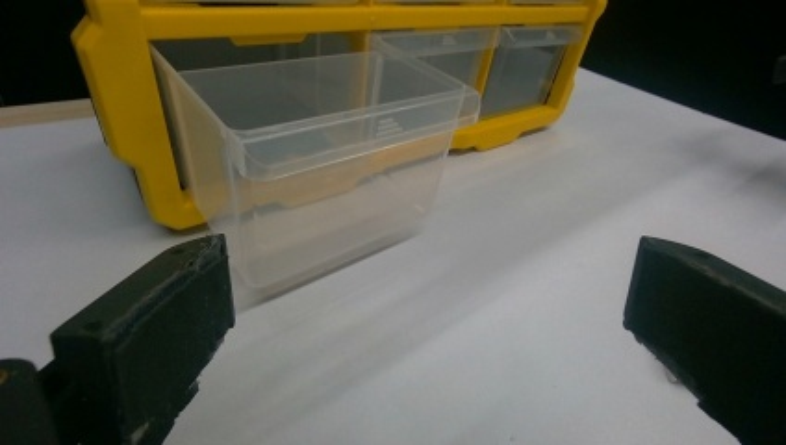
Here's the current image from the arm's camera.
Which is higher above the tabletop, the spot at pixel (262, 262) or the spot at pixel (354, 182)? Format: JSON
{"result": "spot at pixel (354, 182)"}

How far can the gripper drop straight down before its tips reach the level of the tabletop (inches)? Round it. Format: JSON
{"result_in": 4}

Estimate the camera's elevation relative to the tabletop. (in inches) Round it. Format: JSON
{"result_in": 7}

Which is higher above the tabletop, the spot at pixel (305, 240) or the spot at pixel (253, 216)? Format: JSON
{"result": "spot at pixel (253, 216)"}

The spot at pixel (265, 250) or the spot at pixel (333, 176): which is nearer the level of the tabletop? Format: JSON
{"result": "spot at pixel (265, 250)"}

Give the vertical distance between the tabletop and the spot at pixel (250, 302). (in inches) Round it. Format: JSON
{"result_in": 0}

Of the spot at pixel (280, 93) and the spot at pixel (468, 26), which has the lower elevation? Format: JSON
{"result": "spot at pixel (280, 93)"}

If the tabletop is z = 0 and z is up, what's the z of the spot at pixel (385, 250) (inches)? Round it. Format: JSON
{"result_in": 0}

